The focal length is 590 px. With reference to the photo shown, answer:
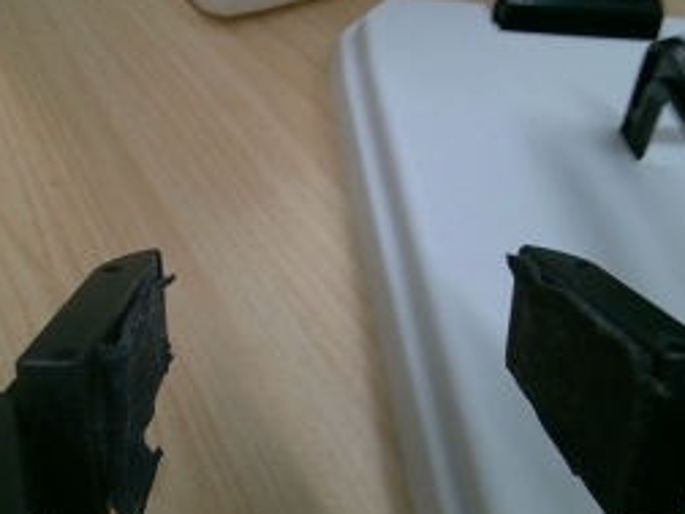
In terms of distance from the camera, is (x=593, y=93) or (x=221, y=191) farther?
(x=593, y=93)

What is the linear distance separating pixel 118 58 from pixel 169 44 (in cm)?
2.0

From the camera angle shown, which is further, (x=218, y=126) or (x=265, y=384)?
(x=218, y=126)

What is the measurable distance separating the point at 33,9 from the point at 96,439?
0.194m

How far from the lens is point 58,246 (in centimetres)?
16.0

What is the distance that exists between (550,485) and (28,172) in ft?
0.536

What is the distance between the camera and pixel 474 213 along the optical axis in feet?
0.563

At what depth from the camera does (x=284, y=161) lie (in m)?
0.196

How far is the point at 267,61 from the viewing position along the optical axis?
0.218 meters

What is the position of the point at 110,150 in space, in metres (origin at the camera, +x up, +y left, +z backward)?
(0.034, 0.074, -0.181)

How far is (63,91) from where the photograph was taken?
0.188 metres

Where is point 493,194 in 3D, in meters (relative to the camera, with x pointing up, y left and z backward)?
(0.018, -0.044, -0.177)

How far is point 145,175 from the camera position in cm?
17.9

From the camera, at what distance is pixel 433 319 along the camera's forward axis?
0.153 metres

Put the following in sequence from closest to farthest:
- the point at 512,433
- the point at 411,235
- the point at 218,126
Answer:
1. the point at 512,433
2. the point at 411,235
3. the point at 218,126

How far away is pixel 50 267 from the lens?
0.513 ft

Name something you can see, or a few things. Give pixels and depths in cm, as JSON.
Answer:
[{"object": "white lid", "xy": [555, 218], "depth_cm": 17.8}]

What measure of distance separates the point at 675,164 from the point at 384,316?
114 mm
